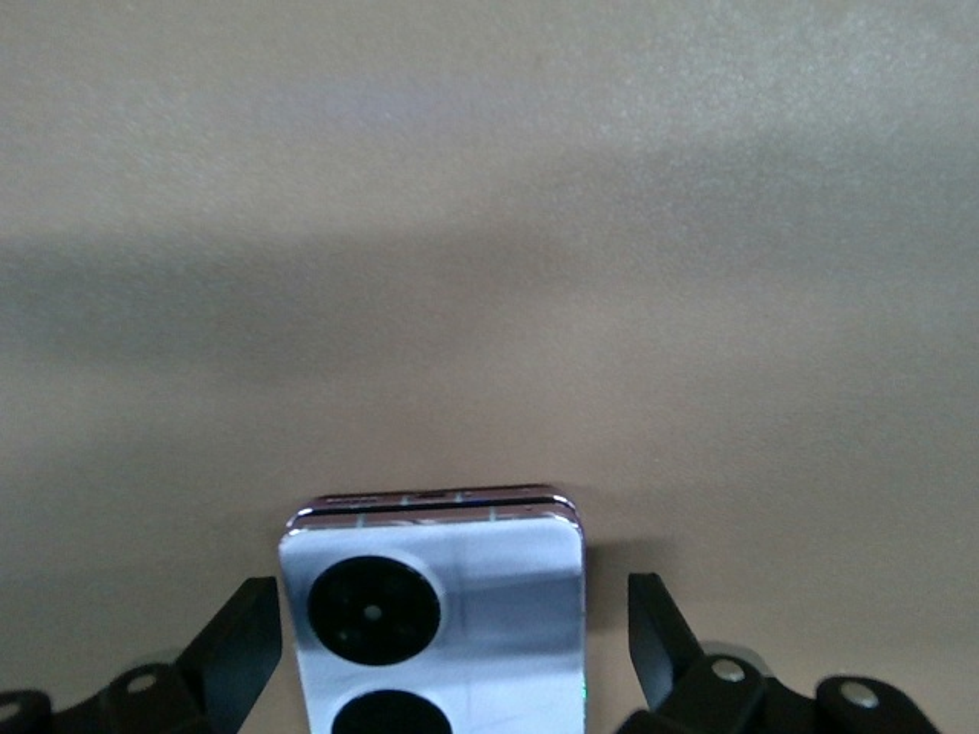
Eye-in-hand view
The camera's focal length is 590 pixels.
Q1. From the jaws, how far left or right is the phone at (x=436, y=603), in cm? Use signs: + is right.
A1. -0.3

